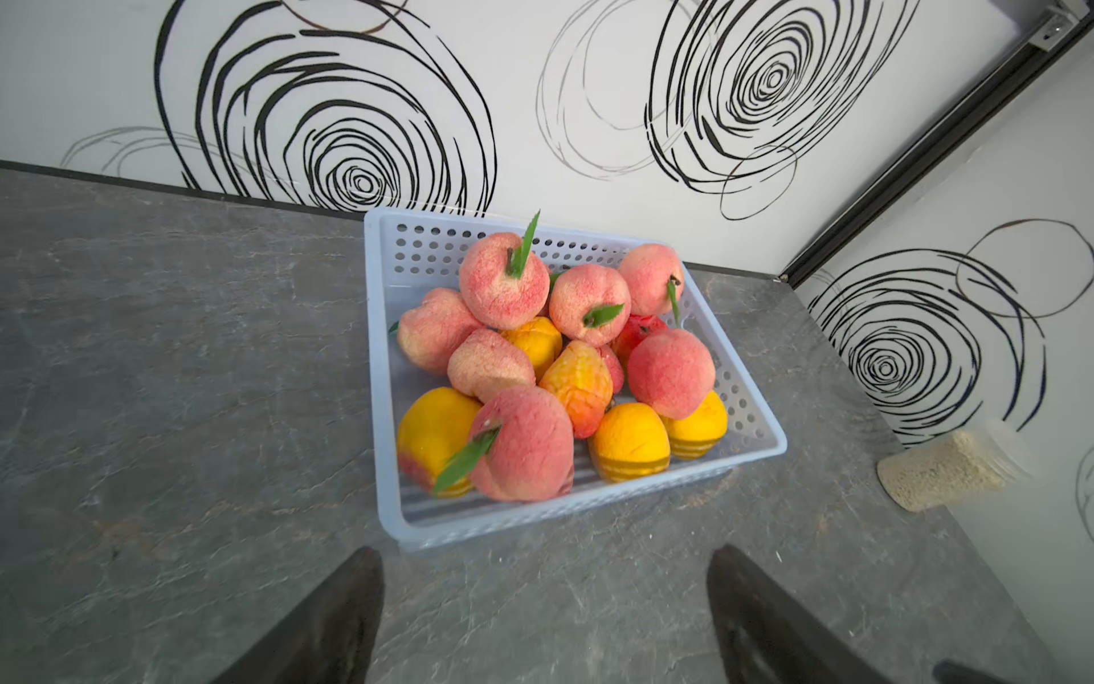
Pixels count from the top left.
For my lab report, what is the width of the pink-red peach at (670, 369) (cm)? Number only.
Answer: 6.9
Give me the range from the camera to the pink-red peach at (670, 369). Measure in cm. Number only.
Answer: 31.5
